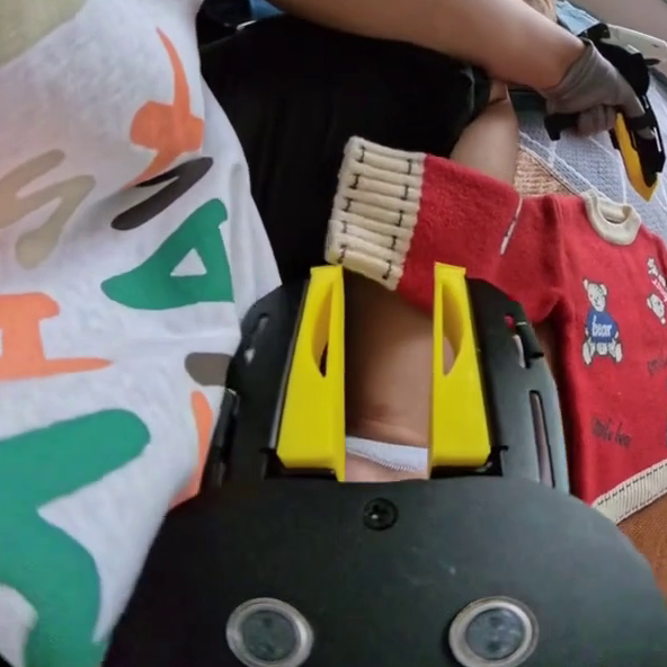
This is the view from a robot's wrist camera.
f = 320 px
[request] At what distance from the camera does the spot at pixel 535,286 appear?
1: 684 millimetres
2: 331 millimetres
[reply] 2
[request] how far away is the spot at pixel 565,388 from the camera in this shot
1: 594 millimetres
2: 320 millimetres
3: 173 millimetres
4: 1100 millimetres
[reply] 2
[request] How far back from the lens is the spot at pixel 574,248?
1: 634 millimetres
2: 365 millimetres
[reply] 2
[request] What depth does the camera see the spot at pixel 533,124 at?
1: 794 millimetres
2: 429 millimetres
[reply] 2
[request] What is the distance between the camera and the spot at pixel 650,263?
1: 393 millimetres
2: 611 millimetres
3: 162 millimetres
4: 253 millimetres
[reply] 1
